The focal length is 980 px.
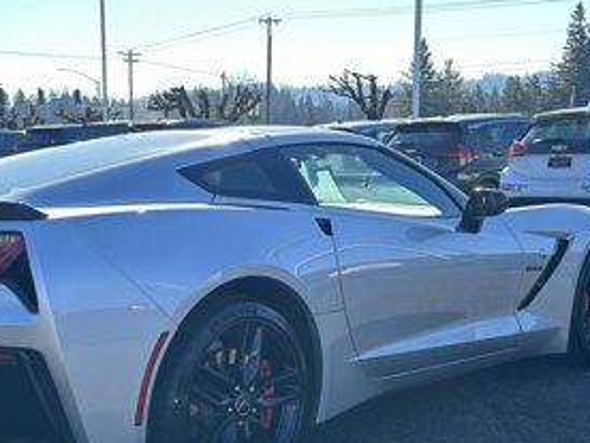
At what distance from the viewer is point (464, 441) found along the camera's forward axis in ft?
14.0

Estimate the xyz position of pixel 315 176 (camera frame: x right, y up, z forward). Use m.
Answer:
(0.08, 0.19, 4.21)

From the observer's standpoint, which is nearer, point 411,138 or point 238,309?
point 238,309

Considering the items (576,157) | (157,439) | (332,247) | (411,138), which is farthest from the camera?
(411,138)

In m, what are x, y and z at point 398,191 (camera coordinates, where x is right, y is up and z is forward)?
(0.48, 0.14, 4.64)

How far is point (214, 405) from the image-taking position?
133 inches

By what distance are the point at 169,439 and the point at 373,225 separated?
1.44 m

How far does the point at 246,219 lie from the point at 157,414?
849 millimetres

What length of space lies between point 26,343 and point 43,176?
891 millimetres

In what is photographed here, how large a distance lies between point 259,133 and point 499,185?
33.5ft

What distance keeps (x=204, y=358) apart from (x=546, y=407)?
7.13ft

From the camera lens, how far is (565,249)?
17.6ft

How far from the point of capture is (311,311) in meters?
3.76

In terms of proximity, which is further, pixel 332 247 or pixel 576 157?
pixel 576 157

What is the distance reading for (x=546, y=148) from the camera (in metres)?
12.0

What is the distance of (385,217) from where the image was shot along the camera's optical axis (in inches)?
169

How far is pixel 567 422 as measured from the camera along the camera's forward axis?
4.57 metres

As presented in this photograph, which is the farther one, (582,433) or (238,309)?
(582,433)

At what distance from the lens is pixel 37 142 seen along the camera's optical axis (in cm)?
1948

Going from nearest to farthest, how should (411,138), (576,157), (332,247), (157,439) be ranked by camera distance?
1. (157,439)
2. (332,247)
3. (576,157)
4. (411,138)

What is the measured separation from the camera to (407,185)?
4712 millimetres

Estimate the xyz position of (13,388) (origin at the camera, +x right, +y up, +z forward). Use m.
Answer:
(-0.88, -0.52, 2.96)

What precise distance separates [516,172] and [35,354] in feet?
32.4
